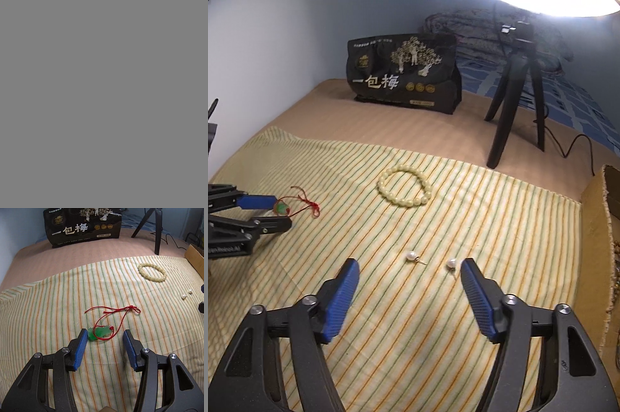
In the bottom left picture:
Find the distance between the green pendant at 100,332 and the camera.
The camera sees the green pendant at 100,332 at a depth of 12.0 cm.

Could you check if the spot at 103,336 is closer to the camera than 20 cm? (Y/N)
Y

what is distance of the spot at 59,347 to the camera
From the lens, the spot at 59,347 is about 11.1 cm away.

